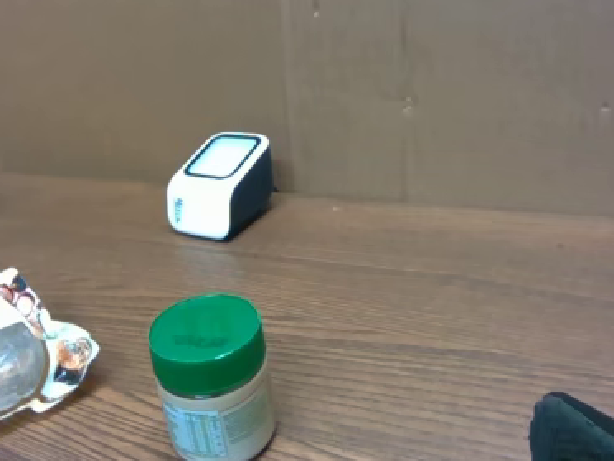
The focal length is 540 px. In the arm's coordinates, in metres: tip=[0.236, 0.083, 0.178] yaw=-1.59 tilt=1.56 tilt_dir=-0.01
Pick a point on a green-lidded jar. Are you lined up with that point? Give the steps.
Green-lidded jar: pixel (205, 332)
Where the gripper would land if it went straight down: below the picture
Gap right in the picture ≈ -0.053 m
Gap up in the picture ≈ 0.178 m
Picture right, in the arm's axes = (cos(yaw), sin(yaw)) = (cos(-1.59), sin(-1.59)) = (-0.019, -1.000)
Picture up, in the arm's axes = (-sin(yaw), cos(yaw)) = (1.000, -0.019)
Move = gap right * picture right + gap up * picture up = -0.053 * (-0.019, -1.000) + 0.178 * (1.000, -0.019) = (0.179, 0.050) m
New position = tip + move = (0.236, 0.083) + (0.179, 0.050) = (0.415, 0.133) m
Length of the move = sqrt(0.179^2 + 0.050^2) = 0.186 m
Lined up (within 0.02 m)? 0.186 >= 0.02, so no
